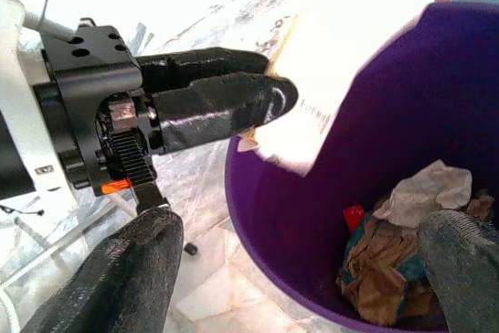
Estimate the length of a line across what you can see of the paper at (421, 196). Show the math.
True size ~ 11.8 cm
Edges: (379, 218), (470, 173)
Apparent size = sqrt((470 - 379)**2 + (218 - 173)**2) = 102 px
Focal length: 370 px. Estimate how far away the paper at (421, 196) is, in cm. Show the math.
Distance = focal length * true size / apparent size = 370 * 11.8 / 102 = 42.8 cm
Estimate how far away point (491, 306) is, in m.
0.072
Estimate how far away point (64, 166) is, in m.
0.129
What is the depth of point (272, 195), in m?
0.370
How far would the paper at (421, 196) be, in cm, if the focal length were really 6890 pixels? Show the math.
Distance = focal length * true size / apparent size = 6890 * 11.8 / 102 = 797.1 cm
